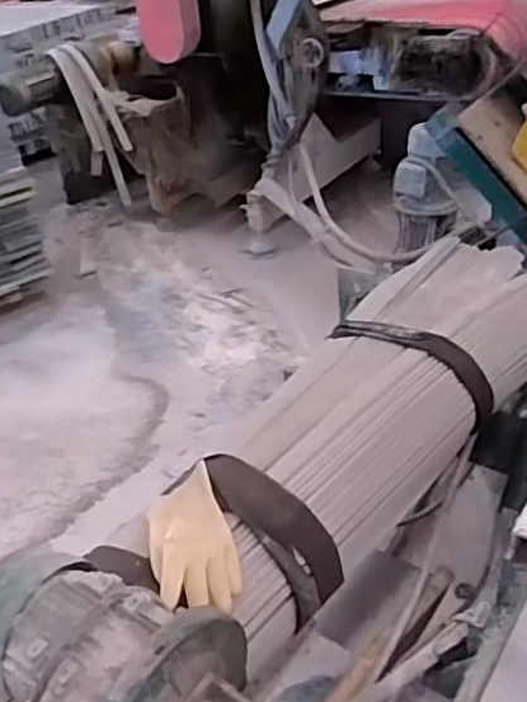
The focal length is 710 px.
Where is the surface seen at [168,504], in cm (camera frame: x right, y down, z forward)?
(-13.4, 21.6, 98.6)

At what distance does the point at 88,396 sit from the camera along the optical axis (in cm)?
241.5

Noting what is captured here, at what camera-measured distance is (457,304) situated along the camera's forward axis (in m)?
1.210

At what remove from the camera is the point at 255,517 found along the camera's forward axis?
36.79 inches

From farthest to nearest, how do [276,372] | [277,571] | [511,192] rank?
[276,372] → [511,192] → [277,571]

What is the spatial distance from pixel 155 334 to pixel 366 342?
1.566 m

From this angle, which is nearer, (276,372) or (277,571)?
(277,571)

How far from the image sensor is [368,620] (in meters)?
1.200

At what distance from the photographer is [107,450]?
220.2 cm

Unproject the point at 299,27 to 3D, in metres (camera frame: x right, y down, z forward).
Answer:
(0.128, -1.200, 2.690)

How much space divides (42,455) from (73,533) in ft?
1.287

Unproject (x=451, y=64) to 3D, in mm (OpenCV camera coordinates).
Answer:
(681, -1042, 2650)

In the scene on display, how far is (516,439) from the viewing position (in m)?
1.239

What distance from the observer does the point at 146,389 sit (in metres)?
2.391

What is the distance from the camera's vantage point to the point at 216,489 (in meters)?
0.970

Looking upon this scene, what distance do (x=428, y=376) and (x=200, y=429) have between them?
1208 millimetres

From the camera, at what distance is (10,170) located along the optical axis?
2544mm

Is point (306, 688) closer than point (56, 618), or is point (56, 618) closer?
point (56, 618)

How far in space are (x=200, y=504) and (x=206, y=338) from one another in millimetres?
1635

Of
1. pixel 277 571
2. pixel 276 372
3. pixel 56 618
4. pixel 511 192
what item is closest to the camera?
pixel 56 618

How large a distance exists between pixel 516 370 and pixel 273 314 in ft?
5.454

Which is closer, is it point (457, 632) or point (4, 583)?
point (4, 583)

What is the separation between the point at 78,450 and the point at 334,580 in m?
1.419
